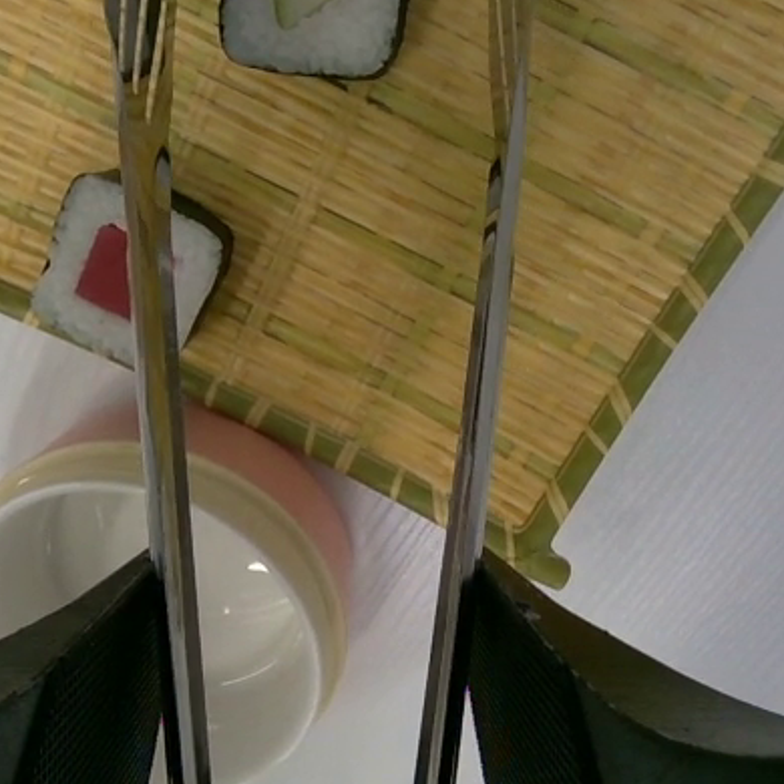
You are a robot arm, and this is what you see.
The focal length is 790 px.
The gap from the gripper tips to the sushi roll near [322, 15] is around 11.9 cm.
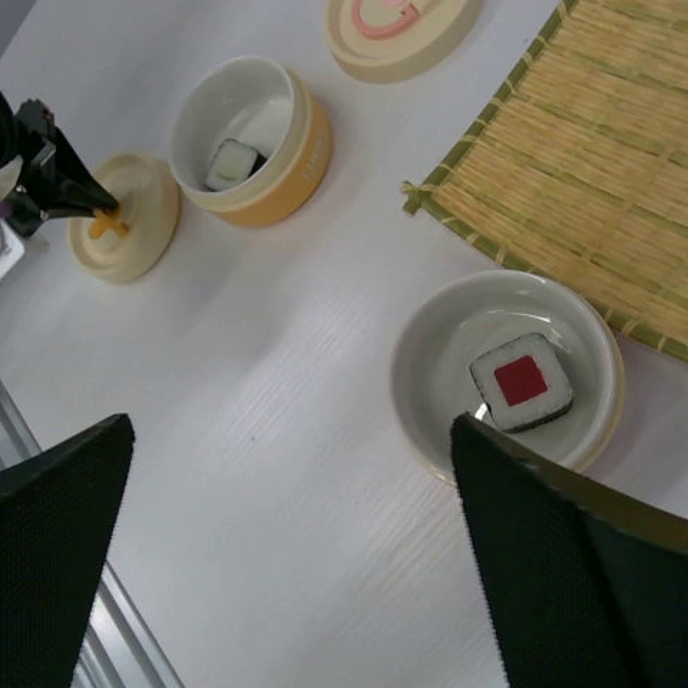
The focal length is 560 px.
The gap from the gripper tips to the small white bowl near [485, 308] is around 20.0 cm.
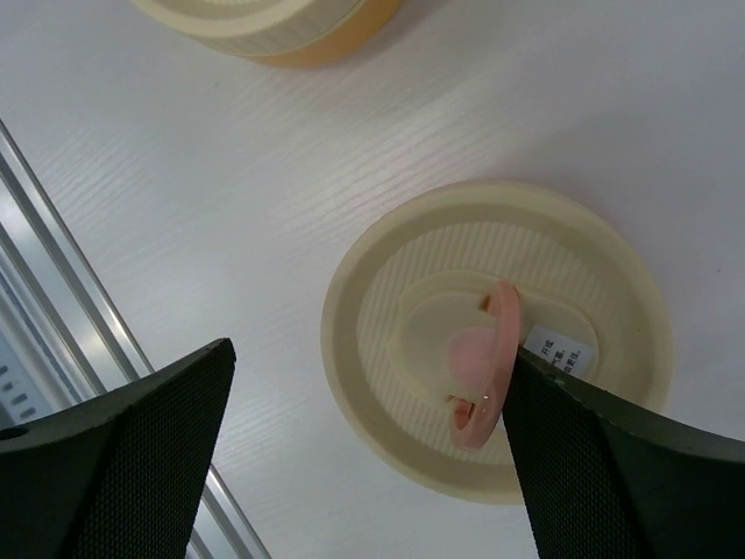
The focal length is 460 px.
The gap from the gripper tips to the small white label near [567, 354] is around 6.6 cm.
